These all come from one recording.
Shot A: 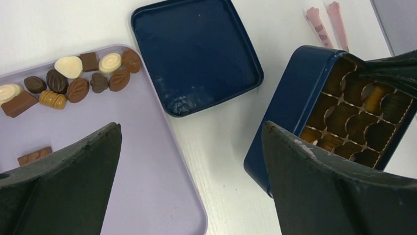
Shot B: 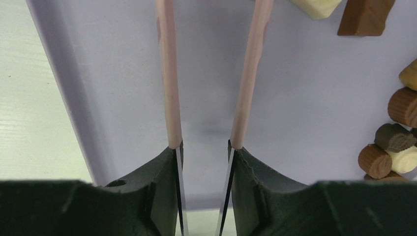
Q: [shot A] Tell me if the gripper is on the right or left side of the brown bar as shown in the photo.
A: right
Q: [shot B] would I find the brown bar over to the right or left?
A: right
